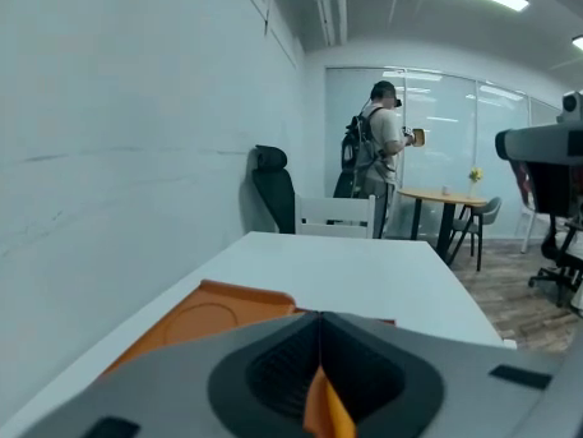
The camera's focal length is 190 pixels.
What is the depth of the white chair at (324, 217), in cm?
85.7
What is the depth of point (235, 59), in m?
0.82
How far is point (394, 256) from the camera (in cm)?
48.6
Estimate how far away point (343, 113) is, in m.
2.34
